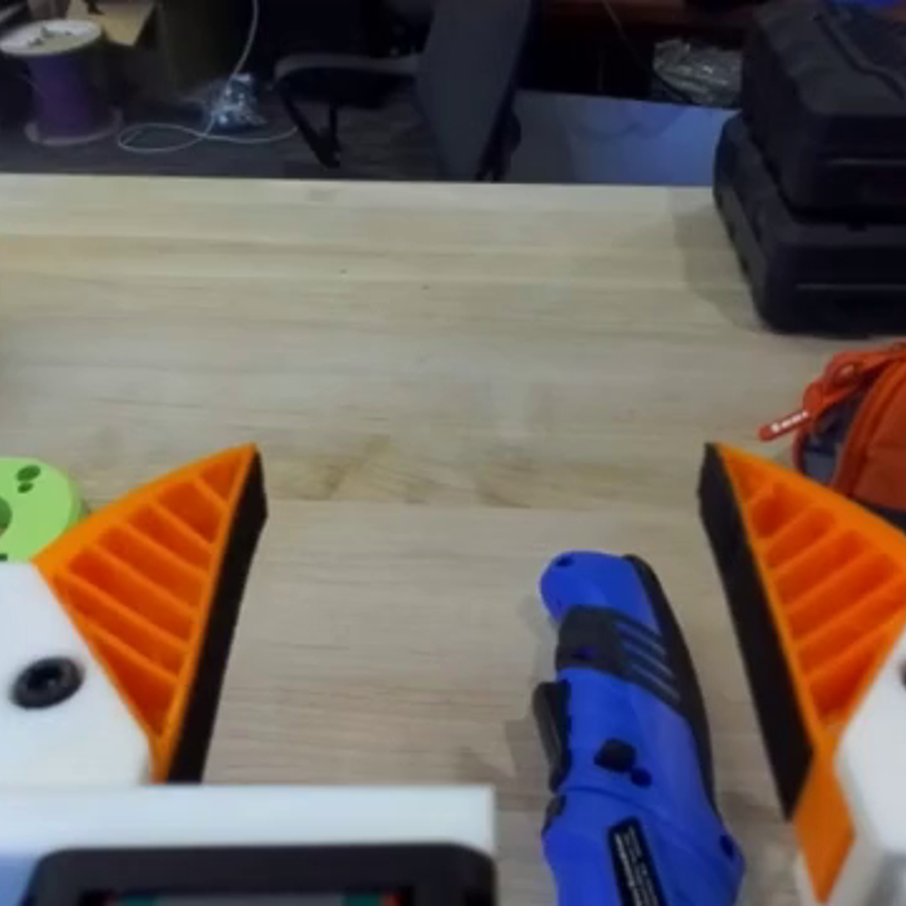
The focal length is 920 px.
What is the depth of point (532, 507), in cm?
40.0
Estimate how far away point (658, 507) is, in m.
0.40
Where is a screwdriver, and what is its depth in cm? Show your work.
Pixel: (622, 731)
Edge pixels: (539, 736), (705, 724)
Apparent size = √((705 − 539)² + (736 − 724)²) = 166 px
Physical size ≈ 5.1 cm
Distance = focal length × physical size / apparent size = 920 × 5.1 / 166 = 28.3 cm
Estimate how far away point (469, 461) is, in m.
0.42
